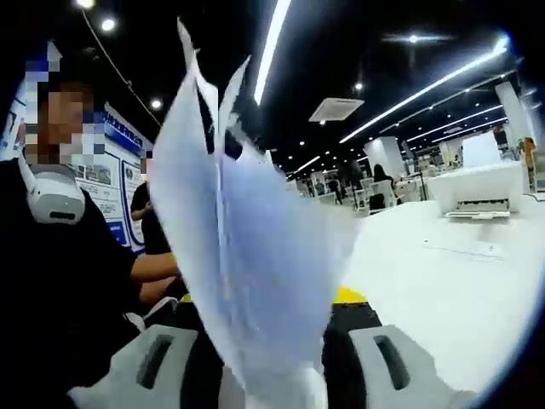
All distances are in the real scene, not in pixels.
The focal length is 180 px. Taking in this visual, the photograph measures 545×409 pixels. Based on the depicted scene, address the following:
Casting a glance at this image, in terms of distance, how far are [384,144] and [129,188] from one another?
260.04 inches

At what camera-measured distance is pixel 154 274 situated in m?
0.408

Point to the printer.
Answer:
[477,189]

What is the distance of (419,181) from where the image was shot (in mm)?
2556

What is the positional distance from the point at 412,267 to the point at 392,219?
1.558ft

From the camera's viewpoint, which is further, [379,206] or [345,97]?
[345,97]

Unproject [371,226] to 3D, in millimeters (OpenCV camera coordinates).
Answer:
(403, 80, 651)

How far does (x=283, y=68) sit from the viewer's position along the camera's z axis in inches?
82.25

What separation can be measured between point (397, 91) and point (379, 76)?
2.702 ft

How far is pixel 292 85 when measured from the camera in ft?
8.291

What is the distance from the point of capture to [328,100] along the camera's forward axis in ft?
8.675

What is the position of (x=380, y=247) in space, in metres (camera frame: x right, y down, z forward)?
(0.287, 0.109, 0.410)

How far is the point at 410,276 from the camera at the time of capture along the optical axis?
0.749ft

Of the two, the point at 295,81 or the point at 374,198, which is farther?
the point at 295,81

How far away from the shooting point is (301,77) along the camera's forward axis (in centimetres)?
234.4

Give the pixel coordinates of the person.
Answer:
[60,282]

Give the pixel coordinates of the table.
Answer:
[443, 289]

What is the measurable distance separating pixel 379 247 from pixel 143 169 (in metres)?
3.042

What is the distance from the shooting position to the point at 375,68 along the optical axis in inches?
78.36

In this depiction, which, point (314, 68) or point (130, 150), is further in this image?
point (314, 68)
